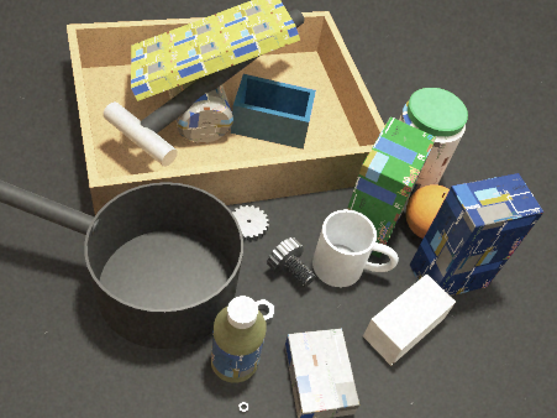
Measured from the camera, the box @ (408, 319) is 742 mm away.
Comparing the bin @ (272, 120) and pixel (172, 382), the more distant object is the bin @ (272, 120).
From the viewpoint of this photo, the hammer @ (172, 110) is 849 mm away.
